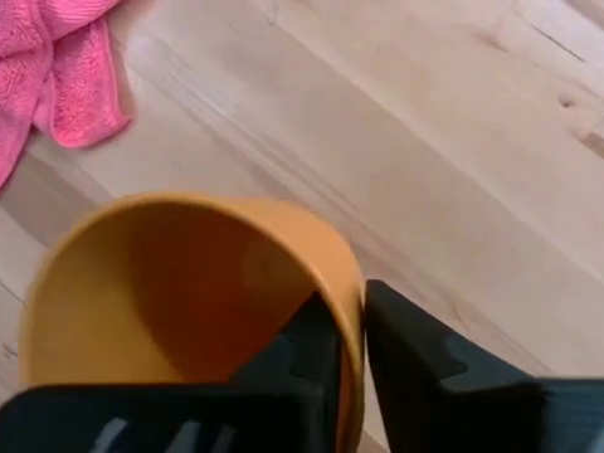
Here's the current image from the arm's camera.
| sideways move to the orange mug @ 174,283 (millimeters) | left 54 |
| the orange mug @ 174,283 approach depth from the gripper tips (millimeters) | 14 |
